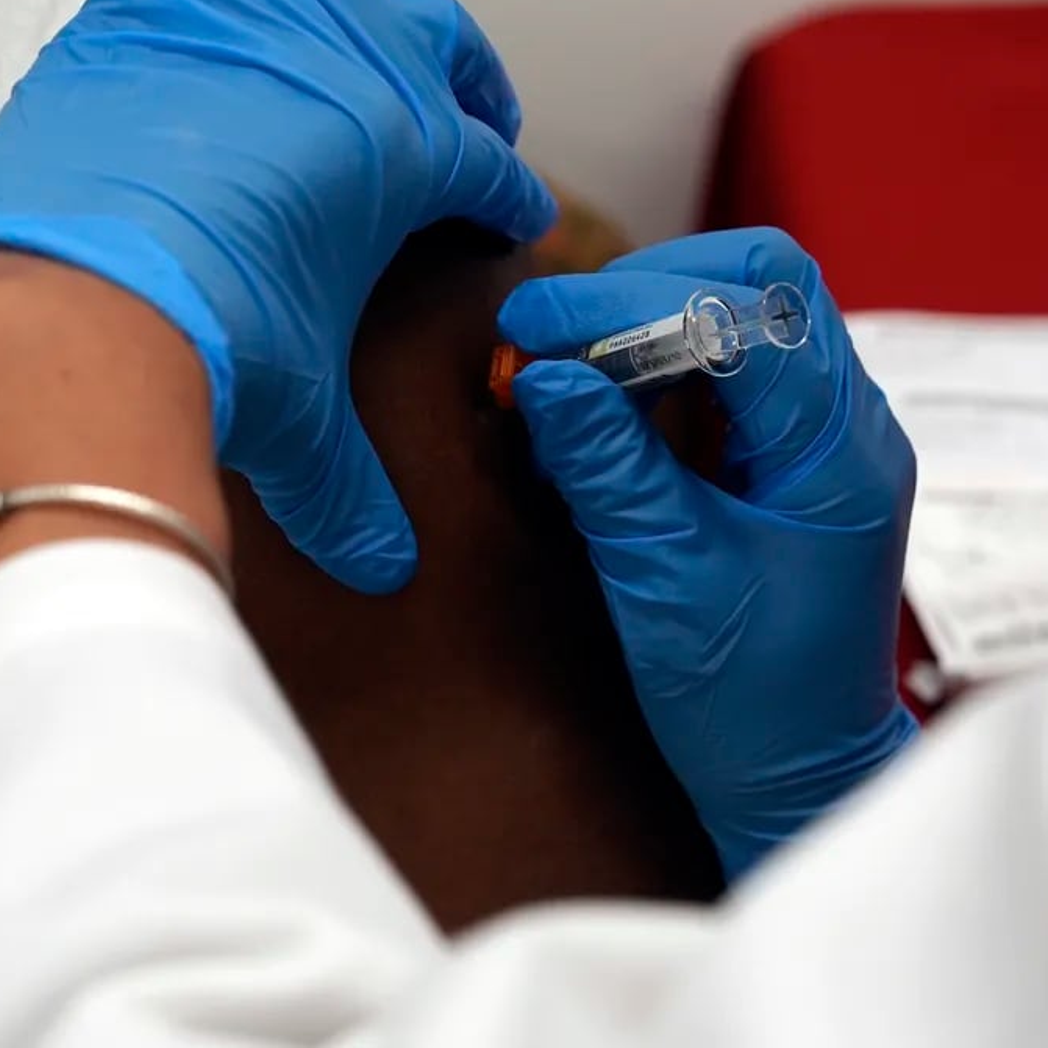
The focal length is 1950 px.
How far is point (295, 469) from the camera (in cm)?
47.5
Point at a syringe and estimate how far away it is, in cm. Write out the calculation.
Pixel: (680, 341)
Edge pixels: (489, 381), (808, 313)
Size in pixels = sqrt((808 - 489)^2 + (381 - 313)^2) = 326 px
Real size: about 8.1 cm
Distance from the camera = focal length * real size / size in pixels = 1950 * 8.1 / 326 = 48.5 cm
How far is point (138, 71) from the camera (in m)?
0.470
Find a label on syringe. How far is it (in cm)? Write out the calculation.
Pixel: (641, 353)
Edge pixels: (577, 358), (684, 345)
Size in pixels = sqrt((684 - 577)^2 + (358 - 345)^2) = 108 px
Real size: about 2.7 cm
Distance from the camera = focal length * real size / size in pixels = 1950 * 2.7 / 108 = 48.8 cm
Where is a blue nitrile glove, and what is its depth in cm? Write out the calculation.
Pixel: (748, 558)
Edge pixels: (655, 249), (814, 811)
Size in pixels = sqrt((814 - 655)^2 + (811 - 249)^2) = 584 px
Real size: about 15.3 cm
Distance from the camera = focal length * real size / size in pixels = 1950 * 15.3 / 584 = 51.1 cm
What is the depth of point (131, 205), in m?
0.434
